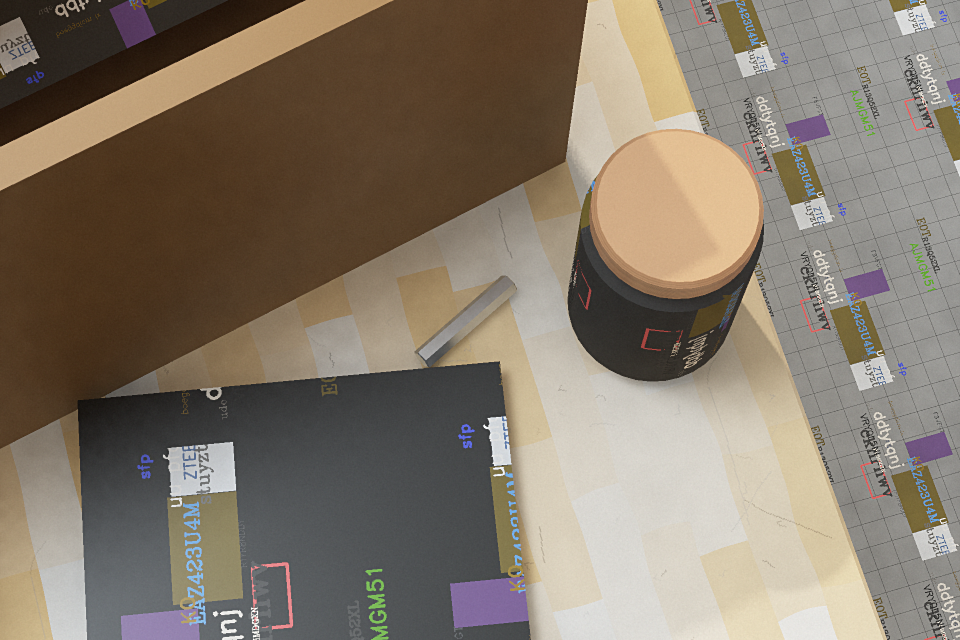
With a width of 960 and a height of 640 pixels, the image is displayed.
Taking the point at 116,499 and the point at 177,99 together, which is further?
the point at 116,499

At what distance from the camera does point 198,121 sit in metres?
0.68

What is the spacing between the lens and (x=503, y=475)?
2.739 feet

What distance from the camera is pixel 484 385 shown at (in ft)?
2.78

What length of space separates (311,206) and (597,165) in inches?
6.19

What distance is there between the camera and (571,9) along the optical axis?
2.472 ft

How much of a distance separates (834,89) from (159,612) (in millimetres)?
1142

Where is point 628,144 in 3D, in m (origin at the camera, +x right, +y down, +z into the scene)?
(0.056, -0.066, 0.774)

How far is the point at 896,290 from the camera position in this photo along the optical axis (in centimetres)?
175.5

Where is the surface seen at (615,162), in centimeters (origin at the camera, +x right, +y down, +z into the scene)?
(5.1, -5.9, 77.1)

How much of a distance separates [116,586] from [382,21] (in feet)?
0.89

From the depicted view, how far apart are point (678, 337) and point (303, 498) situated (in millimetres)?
166

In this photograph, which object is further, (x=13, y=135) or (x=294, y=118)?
(x=13, y=135)

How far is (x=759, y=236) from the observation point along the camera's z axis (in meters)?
0.76

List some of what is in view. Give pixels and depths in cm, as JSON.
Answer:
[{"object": "jar", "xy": [664, 254], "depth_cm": 75.9}]

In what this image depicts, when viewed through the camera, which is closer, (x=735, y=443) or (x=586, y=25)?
(x=735, y=443)

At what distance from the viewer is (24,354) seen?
0.77 meters

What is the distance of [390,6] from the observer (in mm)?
675
